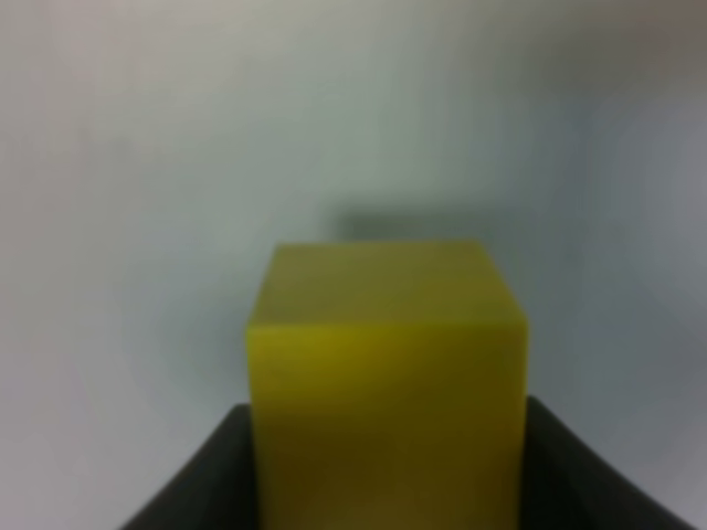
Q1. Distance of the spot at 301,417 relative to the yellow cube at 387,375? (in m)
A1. around 0.014 m

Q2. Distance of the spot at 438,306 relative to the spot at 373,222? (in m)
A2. around 0.048 m

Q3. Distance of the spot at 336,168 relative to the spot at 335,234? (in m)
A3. around 0.016 m

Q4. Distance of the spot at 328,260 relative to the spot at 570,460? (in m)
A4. around 0.053 m

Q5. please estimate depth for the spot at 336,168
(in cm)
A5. around 13.8 cm

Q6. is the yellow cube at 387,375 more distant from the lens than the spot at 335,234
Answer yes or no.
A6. no

